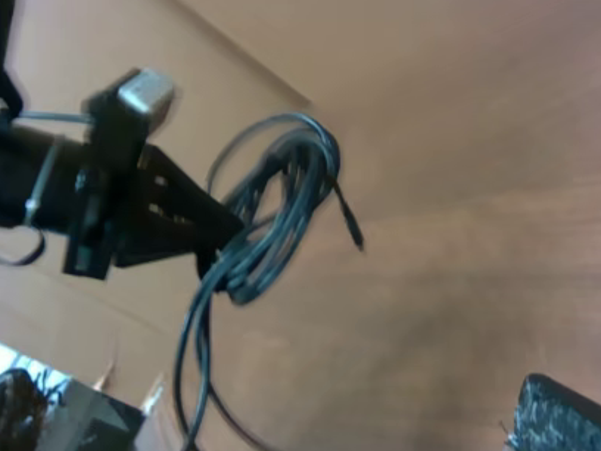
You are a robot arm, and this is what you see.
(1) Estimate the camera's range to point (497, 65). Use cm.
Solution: Around 51.7 cm.
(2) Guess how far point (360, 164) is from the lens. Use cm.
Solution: Roughly 68.3 cm.
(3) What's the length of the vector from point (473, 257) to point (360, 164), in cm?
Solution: I get 30.9 cm.
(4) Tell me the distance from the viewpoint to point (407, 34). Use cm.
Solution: It's roughly 78.9 cm from the lens.
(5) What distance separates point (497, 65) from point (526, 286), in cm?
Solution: It comes to 28.3 cm.
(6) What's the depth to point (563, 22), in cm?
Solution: Looks like 46.1 cm.
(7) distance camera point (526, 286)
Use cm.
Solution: Roughly 34.2 cm.
